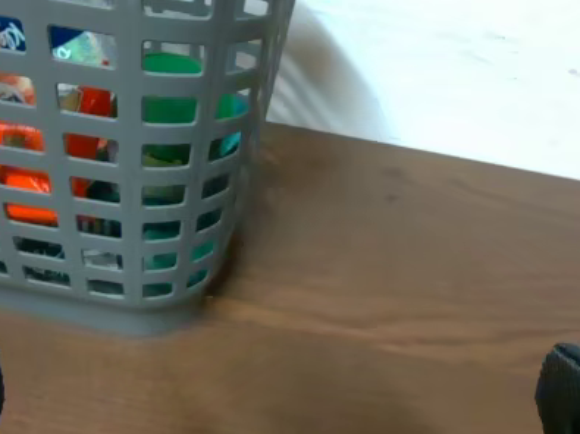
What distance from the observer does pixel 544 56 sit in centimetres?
54.8

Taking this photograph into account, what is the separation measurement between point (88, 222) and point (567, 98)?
0.564 m

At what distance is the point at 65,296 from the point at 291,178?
0.275 m

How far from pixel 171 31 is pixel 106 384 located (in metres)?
0.200

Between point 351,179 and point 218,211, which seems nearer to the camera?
point 218,211

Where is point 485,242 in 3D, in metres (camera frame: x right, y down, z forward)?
(0.188, 0.025, 0.463)

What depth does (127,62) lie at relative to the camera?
181 millimetres

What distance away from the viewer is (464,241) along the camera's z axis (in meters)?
0.459

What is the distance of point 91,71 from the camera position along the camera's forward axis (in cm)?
18.3

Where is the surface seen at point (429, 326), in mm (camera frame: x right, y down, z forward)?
(103, 81, 355)

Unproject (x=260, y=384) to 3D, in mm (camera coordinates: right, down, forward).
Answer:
(-18, 102, 289)

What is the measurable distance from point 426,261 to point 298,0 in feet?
1.080

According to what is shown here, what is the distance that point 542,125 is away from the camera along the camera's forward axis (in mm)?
592

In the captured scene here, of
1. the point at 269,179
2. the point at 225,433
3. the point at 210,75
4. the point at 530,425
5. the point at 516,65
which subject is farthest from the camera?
the point at 516,65

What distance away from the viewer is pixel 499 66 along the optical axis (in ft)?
1.834

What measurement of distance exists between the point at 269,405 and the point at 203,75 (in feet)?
0.623

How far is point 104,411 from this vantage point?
0.847ft

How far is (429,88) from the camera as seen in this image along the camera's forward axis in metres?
0.582

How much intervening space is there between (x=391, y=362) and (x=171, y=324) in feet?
0.489

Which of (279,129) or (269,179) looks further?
(279,129)

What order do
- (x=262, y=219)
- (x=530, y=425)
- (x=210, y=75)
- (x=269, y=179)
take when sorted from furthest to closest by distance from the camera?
(x=269, y=179) → (x=262, y=219) → (x=530, y=425) → (x=210, y=75)

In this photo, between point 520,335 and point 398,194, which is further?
point 398,194

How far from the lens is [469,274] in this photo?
16.35 inches
